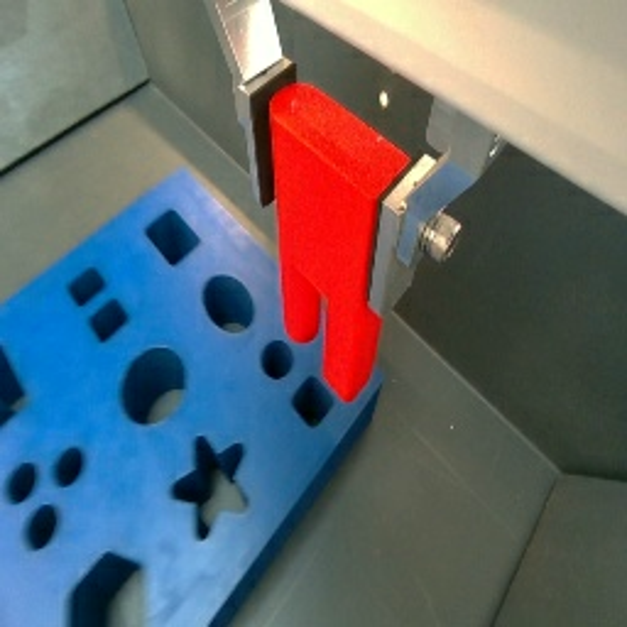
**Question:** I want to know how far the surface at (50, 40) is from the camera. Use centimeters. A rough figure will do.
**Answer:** 44 centimeters

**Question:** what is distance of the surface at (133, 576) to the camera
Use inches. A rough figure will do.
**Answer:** 10 inches

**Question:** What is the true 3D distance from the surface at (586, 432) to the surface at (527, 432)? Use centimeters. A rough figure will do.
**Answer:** 4 centimeters

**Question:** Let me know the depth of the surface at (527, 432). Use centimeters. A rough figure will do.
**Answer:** 29 centimeters

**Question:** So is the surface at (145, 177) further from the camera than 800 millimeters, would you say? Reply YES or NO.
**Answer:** NO

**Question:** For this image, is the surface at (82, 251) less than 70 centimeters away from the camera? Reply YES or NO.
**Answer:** YES

